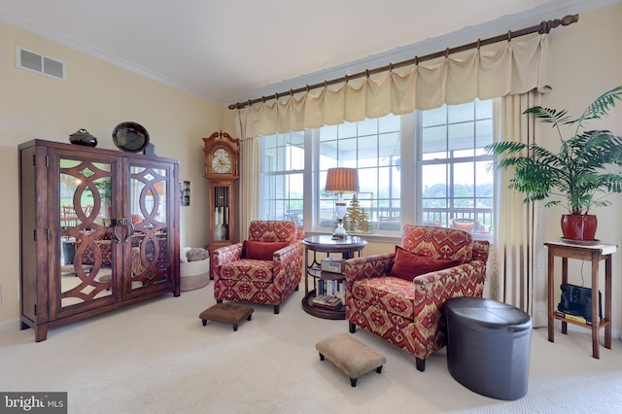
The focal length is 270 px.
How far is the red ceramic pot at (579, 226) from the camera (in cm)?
206.6
